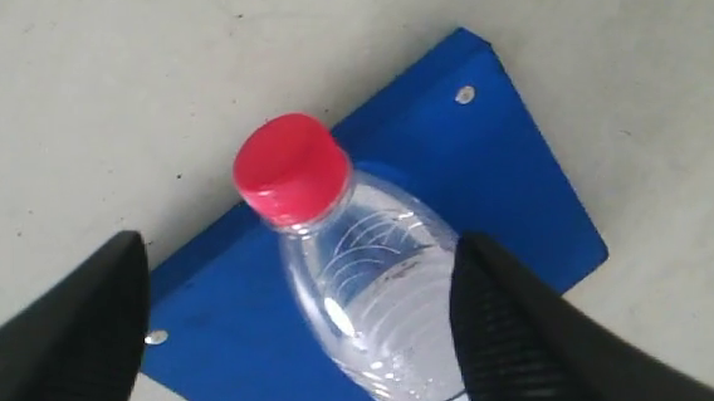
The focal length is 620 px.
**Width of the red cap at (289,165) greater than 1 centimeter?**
yes

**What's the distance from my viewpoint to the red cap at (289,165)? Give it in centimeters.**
I'd say 17.7 centimeters.

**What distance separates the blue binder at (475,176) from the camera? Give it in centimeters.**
Estimated at 25.8 centimeters.

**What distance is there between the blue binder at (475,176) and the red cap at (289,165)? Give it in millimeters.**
Just about 111 millimeters.

